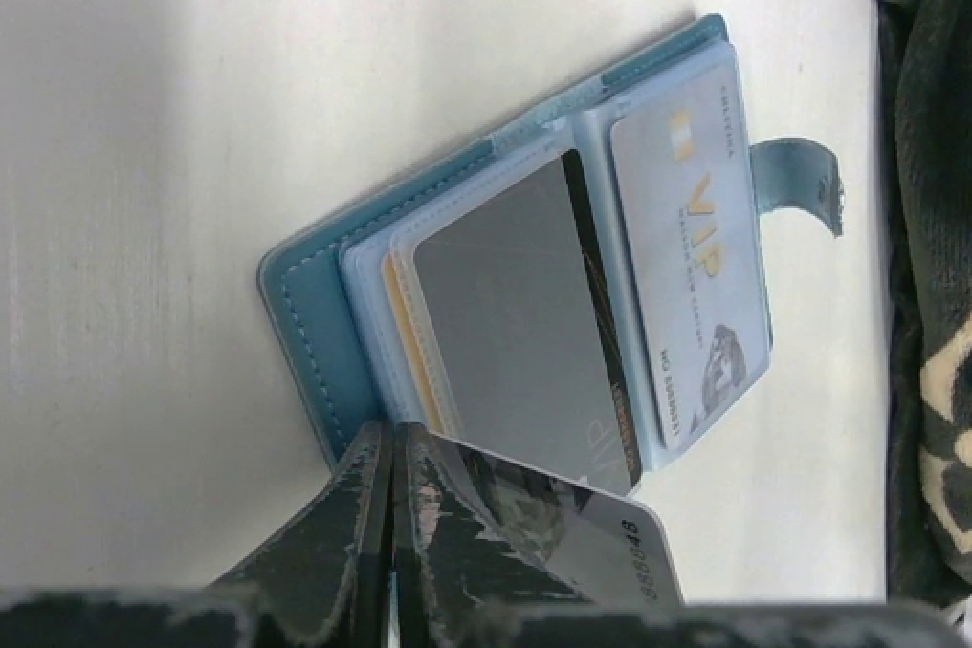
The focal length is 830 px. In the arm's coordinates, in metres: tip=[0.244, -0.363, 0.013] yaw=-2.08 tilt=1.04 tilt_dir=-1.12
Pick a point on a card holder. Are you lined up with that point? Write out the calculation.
Card holder: at (303, 278)
Spot straight below the gripper: (368, 436)
Error right in the picture ≈ -0.018 m
Error up in the picture ≈ 0.029 m
Picture right, in the arm's axes = (cos(yaw), sin(yaw)) = (cos(-2.08), sin(-2.08)) = (-0.487, -0.873)
Picture up, in the arm's axes = (-sin(yaw), cos(yaw)) = (0.873, -0.487)
Move = error right × picture right + error up × picture up = -0.018 × (-0.487, -0.873) + 0.029 × (0.873, -0.487) = (0.034, 0.002) m
New position = tip + move = (0.244, -0.363) + (0.034, 0.002) = (0.278, -0.361) m
Length of the move = √(0.034² + 0.002²) = 0.034 m
Lined up (within 0.02 m)? 0.034 ≥ 0.02, so no
